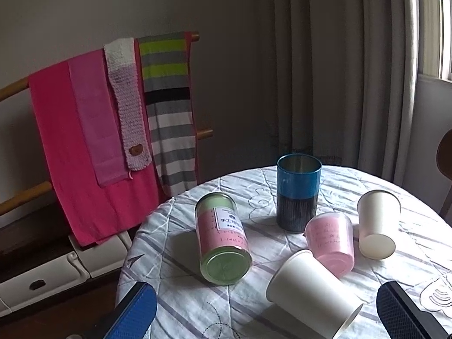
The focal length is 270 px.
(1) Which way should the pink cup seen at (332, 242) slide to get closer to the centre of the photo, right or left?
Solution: Left
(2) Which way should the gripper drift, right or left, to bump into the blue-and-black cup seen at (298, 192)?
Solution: Right
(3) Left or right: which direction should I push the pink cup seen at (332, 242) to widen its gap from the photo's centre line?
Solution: Right
